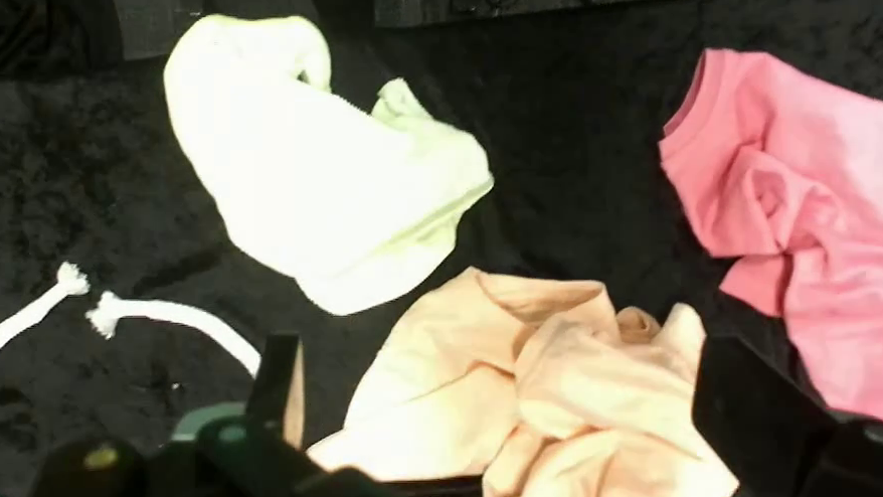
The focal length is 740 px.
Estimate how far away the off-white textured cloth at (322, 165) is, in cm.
52.0
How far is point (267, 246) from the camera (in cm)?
52.6
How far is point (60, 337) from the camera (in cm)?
56.3
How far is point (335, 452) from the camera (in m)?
0.56
